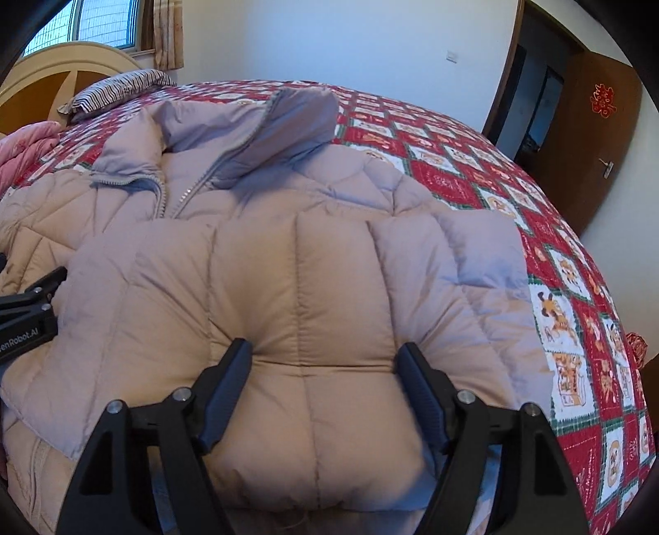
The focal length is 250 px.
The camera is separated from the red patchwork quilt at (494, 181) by 14 in.
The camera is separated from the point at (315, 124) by 7 in.
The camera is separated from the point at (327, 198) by 7 in.
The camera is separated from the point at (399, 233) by 5 in.
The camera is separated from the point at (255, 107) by 9 in.
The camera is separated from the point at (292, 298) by 4 in.
